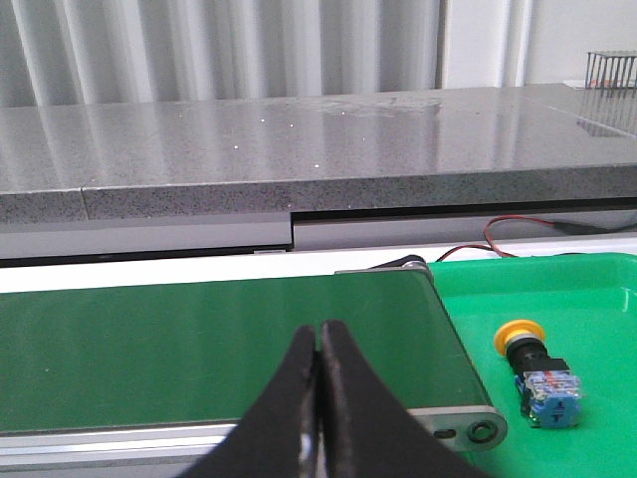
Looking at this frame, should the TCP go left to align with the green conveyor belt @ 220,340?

Yes

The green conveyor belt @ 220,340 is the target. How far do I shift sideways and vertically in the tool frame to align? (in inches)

Left by 2.6 inches, then down by 4.3 inches

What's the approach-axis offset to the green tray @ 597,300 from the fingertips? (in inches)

12.2 inches

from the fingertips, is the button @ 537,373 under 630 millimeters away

Yes

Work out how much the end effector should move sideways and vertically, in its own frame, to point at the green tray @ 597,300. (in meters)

Right by 0.257 meters, then down by 0.153 meters

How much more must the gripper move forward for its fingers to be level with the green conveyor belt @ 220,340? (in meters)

0.176 meters

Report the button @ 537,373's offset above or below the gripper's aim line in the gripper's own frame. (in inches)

Down by 5.4 inches

